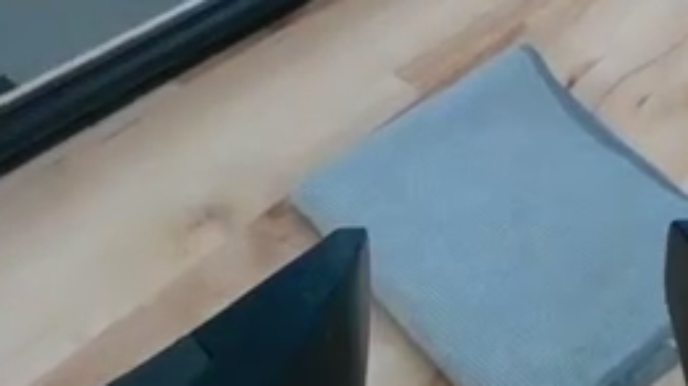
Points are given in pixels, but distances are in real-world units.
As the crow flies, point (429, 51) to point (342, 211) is 14.0 cm.
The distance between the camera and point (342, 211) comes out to 37.4 cm.
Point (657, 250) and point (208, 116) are 22.3 cm apart.
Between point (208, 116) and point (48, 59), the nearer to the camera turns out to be point (208, 116).
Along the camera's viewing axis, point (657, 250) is 36.7 cm out.
